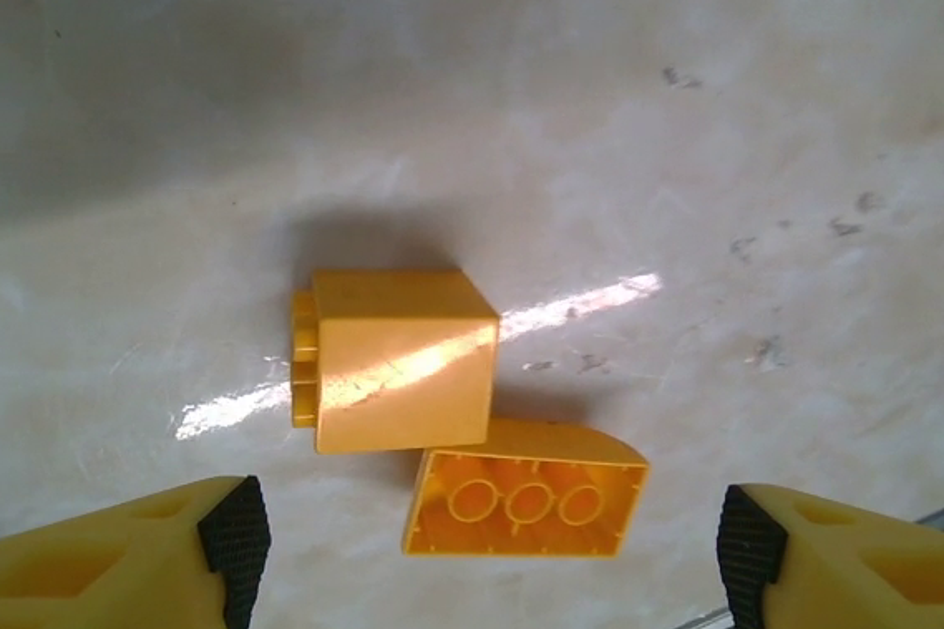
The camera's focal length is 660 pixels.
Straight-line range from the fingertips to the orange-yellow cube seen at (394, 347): 50 mm.
